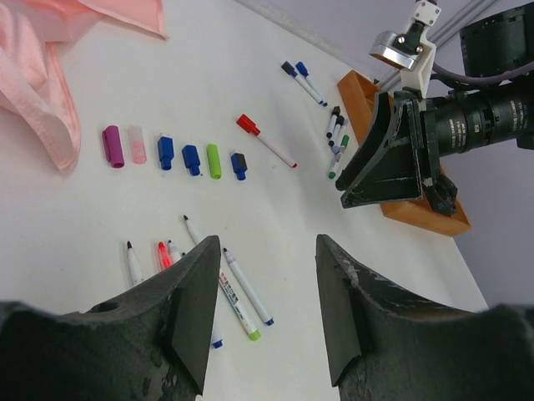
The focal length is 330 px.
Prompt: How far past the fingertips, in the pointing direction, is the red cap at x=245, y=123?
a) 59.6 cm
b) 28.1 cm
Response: b)

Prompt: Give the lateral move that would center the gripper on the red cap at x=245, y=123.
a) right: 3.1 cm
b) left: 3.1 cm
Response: b)

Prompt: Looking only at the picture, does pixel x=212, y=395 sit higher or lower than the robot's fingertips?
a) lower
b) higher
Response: a)

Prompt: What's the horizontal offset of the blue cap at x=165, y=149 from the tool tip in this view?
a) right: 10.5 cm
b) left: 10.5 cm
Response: b)

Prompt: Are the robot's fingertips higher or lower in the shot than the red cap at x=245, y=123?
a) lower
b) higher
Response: a)

